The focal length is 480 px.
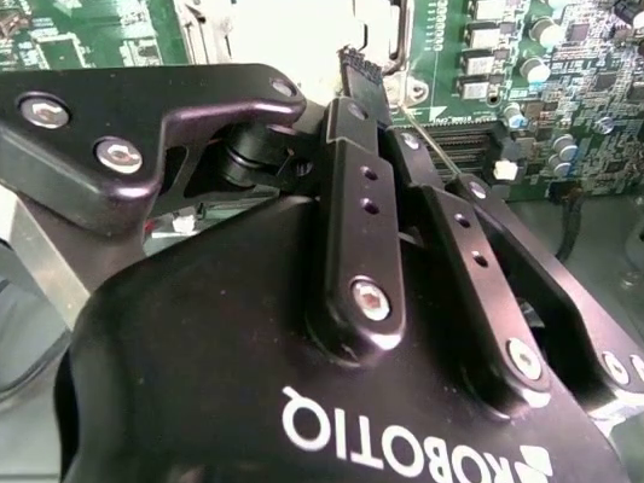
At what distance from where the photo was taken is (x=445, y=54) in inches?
7.28

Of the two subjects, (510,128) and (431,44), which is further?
(510,128)

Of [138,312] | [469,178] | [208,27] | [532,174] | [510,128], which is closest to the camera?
[138,312]

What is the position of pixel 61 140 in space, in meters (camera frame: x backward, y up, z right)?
(-0.064, 0.014, -0.036)

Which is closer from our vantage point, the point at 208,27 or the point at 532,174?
the point at 208,27

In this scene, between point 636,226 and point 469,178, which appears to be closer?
point 469,178

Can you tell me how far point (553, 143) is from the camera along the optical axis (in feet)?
0.71

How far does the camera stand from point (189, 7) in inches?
6.42

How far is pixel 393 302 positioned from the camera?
66mm

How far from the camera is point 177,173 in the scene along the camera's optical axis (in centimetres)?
9.2

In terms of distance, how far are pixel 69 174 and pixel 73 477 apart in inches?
1.48

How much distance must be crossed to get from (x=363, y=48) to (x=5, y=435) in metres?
0.19

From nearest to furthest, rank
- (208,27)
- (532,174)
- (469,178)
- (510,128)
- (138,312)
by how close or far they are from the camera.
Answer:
(138,312)
(469,178)
(208,27)
(510,128)
(532,174)

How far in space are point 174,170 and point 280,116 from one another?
0.03 m

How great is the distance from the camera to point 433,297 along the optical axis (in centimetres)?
8.1

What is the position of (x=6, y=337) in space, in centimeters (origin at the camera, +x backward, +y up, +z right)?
(-19.8, -4.1, -13.5)

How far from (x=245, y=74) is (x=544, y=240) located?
17.5cm

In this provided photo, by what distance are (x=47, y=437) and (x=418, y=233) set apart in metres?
0.15

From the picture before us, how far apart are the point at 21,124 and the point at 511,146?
0.18 metres

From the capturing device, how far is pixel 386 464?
2.12 inches

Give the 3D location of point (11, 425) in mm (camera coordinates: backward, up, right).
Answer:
(-170, -68, -114)

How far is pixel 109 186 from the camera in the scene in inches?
2.52

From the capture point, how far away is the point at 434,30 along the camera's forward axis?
178 millimetres
